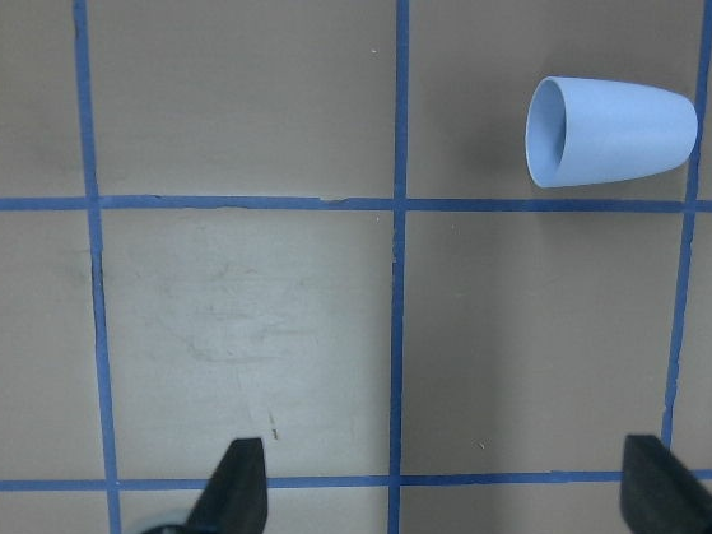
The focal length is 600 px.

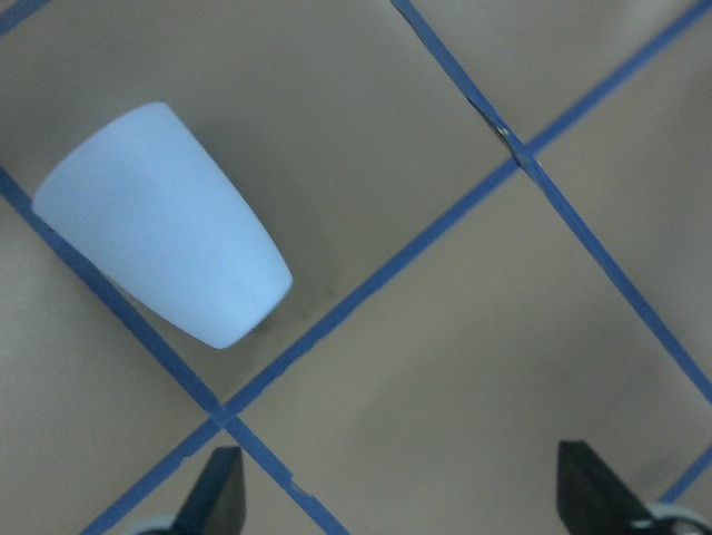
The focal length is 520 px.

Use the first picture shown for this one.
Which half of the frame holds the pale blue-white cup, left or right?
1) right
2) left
1
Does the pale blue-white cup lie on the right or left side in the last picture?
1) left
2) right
1
